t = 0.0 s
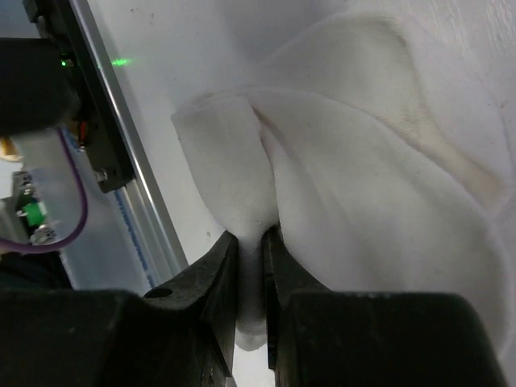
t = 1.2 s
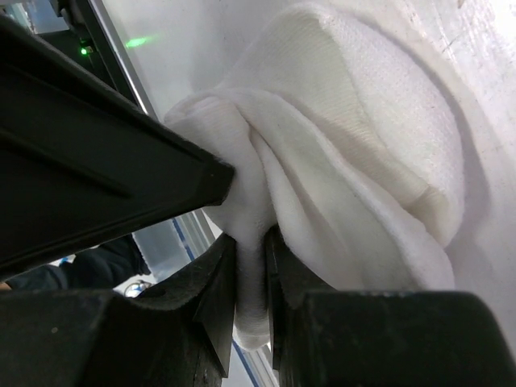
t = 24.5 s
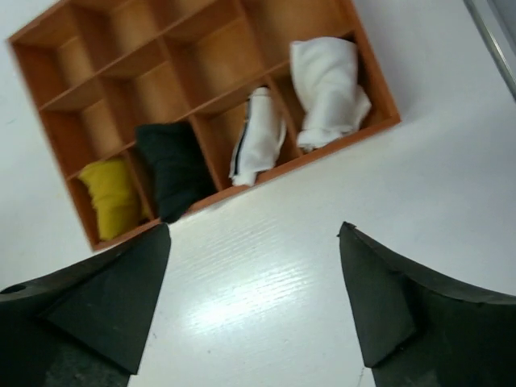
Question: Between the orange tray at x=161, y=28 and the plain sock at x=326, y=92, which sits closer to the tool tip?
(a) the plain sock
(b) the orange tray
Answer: a

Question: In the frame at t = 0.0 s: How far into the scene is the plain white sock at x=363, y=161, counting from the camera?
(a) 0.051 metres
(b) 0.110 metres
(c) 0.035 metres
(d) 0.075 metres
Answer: b

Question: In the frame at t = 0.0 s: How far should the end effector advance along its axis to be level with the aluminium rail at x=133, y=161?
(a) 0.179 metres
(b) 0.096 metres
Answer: b

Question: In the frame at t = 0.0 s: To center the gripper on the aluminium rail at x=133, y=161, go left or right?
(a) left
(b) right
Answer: a

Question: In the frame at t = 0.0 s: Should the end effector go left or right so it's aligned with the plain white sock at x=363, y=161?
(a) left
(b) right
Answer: b

